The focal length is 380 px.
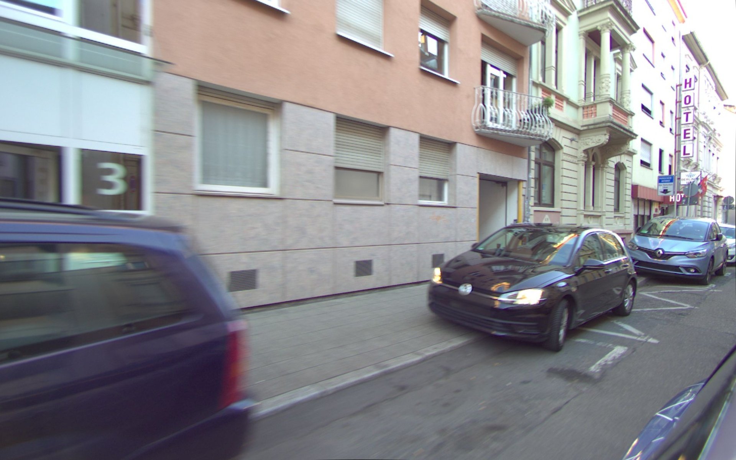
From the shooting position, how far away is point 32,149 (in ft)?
13.8

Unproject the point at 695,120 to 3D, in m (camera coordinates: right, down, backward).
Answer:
(20.70, -6.32, -23.68)

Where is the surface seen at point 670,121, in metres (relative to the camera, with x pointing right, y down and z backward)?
(18.19, -5.92, -22.53)

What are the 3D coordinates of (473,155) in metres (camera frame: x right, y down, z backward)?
(2.62, -1.61, -9.05)

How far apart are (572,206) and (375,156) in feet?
30.1

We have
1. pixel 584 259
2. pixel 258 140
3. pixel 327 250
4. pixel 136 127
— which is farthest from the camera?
pixel 327 250

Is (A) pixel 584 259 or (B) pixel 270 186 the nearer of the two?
(A) pixel 584 259

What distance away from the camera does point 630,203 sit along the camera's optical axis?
1734cm

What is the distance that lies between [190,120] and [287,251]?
221 centimetres

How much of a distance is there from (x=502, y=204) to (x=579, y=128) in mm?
4797

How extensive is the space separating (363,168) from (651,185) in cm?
1831

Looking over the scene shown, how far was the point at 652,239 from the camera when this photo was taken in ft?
33.0

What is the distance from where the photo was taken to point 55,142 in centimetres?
409

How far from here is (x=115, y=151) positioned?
4.41m

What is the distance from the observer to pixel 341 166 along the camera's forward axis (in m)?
6.77

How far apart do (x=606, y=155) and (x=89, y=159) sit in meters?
16.6

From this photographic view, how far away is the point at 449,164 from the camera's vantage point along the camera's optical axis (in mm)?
8790

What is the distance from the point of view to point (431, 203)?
806 cm

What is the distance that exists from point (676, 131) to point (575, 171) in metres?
16.4

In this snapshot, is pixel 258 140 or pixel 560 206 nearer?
pixel 258 140

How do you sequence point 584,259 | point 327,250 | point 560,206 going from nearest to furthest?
point 584,259 → point 327,250 → point 560,206

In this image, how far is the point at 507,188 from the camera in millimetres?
11144

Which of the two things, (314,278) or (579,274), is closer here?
(579,274)
